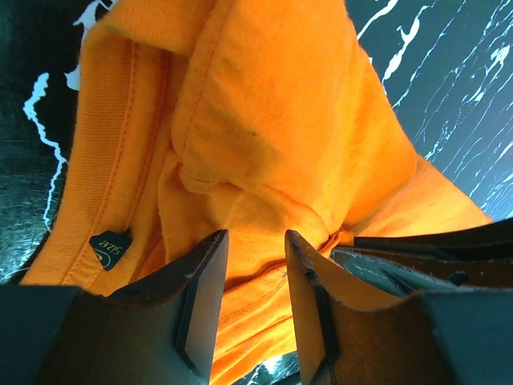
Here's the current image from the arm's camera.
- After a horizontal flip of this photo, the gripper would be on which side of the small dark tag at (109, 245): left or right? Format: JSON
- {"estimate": "left"}
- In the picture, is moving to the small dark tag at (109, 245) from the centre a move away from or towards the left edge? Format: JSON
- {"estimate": "towards"}
